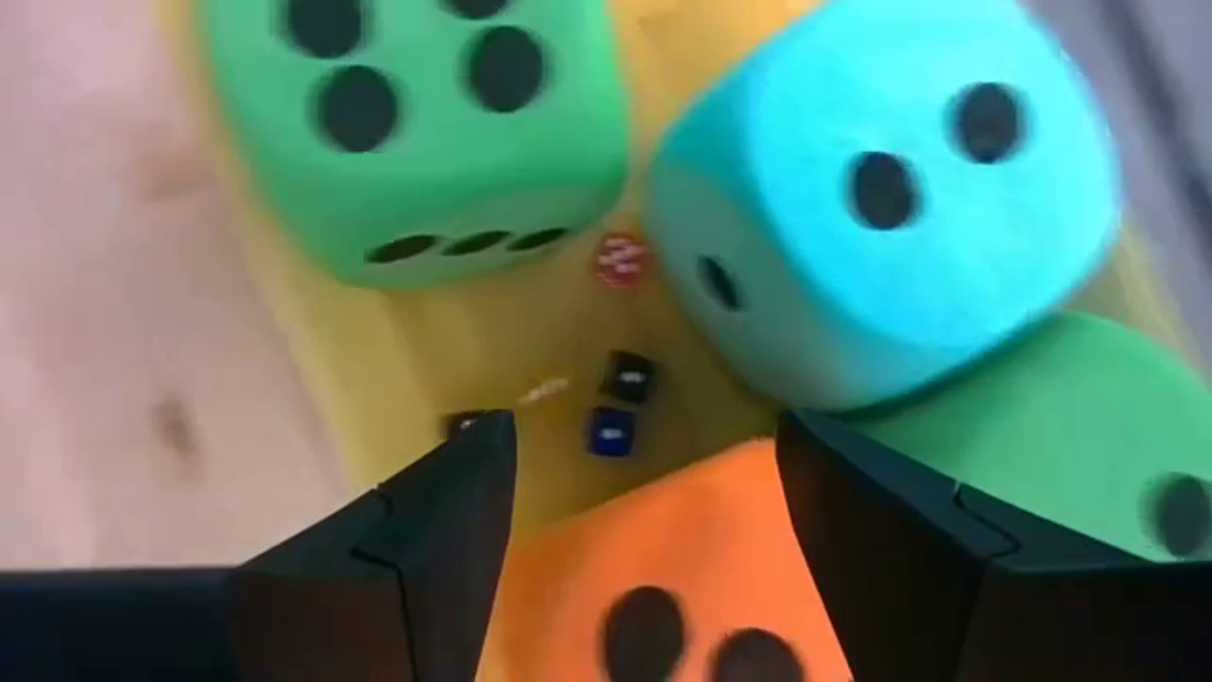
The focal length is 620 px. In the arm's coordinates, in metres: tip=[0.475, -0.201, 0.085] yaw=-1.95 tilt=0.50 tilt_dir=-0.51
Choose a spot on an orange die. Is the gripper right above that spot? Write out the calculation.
Orange die: pixel (663, 571)
Going straight down, the gripper lands at: (622, 436)
Offset right in the image: about 0.001 m
Offset up in the image: about -0.022 m
Image right, in the arm's axes = (cos(yaw), sin(yaw)) = (cos(-1.95), sin(-1.95)) = (-0.370, -0.929)
Image up, in the arm's axes = (-sin(yaw), cos(yaw)) = (0.929, -0.370)
Move = offset right * image right + offset up * image up = 0.001 * (-0.370, -0.929) + (-0.022) * (0.929, -0.370) = (-0.021, 0.007) m
Target = tip + move = (0.475, -0.201) + (-0.021, 0.007) = (0.454, -0.194) m
Length of the move = sqrt((-0.021)^2 + 0.007^2) = 0.022 m
Lined up (within 0.02 m)? 0.022 >= 0.02, so no
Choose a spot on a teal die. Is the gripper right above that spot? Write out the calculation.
Teal die: pixel (881, 211)
Going straight down, the gripper lands at: (622, 436)
Offset right in the image: about 0.045 m
Offset up in the image: about 0.046 m
Image right, in the arm's axes = (cos(yaw), sin(yaw)) = (cos(-1.95), sin(-1.95)) = (-0.370, -0.929)
Image up, in the arm's axes = (-sin(yaw), cos(yaw)) = (0.929, -0.370)
Move = offset right * image right + offset up * image up = 0.045 * (-0.370, -0.929) + 0.046 * (0.929, -0.370) = (0.026, -0.059) m
Target = tip + move = (0.475, -0.201) + (0.026, -0.059) = (0.501, -0.260) m
Length of the move = sqrt(0.026^2 + (-0.059)^2) = 0.064 m
Lined up (within 0.02 m)? 0.064 >= 0.02, so no
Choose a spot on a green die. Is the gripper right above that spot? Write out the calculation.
Green die: pixel (427, 122)
Going straight down, the gripper lands at: (622, 436)
Offset right in the image: about -0.043 m
Offset up in the image: about 0.059 m
Image right, in the arm's axes = (cos(yaw), sin(yaw)) = (cos(-1.95), sin(-1.95)) = (-0.370, -0.929)
Image up, in the arm's axes = (-sin(yaw), cos(yaw)) = (0.929, -0.370)
Move = offset right * image right + offset up * image up = -0.043 * (-0.370, -0.929) + 0.059 * (0.929, -0.370) = (0.071, 0.018) m
Target = tip + move = (0.475, -0.201) + (0.071, 0.018) = (0.546, -0.183) m
Length of the move = sqrt(0.071^2 + 0.018^2) = 0.073 m
Lined up (within 0.02 m)? 0.073 >= 0.02, so no
